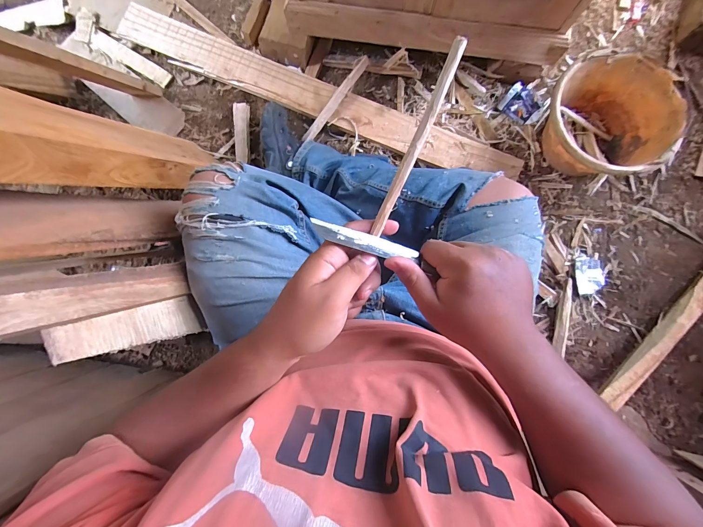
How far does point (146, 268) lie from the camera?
455 millimetres

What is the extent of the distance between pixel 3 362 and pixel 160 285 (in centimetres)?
42.3

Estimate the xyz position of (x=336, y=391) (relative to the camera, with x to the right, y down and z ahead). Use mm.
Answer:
(-14, 125, 295)

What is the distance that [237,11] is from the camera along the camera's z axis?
0.805 meters

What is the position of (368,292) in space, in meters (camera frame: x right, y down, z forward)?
(0.016, 0.028, 0.290)

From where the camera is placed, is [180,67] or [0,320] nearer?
[0,320]

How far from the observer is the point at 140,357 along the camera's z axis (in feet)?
2.289

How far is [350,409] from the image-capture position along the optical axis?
283 millimetres

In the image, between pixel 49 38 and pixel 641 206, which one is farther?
pixel 49 38

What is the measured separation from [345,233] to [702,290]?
2.906 feet

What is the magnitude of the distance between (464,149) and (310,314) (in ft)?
2.214

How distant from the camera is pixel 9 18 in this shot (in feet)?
2.558

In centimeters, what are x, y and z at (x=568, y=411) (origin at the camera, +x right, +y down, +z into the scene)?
(19.2, 13.1, 26.9)

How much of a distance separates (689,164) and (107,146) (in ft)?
3.966

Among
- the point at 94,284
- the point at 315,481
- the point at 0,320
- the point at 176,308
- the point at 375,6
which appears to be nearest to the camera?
the point at 315,481

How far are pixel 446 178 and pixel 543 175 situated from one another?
1.176 feet

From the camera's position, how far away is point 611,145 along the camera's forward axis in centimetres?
74.9

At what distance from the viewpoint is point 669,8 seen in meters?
0.775

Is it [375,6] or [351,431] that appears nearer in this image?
[351,431]

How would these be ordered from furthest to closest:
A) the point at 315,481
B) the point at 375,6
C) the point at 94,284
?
the point at 375,6 > the point at 94,284 > the point at 315,481

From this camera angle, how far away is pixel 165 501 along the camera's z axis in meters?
0.196

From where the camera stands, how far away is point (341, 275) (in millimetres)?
267

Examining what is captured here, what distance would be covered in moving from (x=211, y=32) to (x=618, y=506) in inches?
44.43
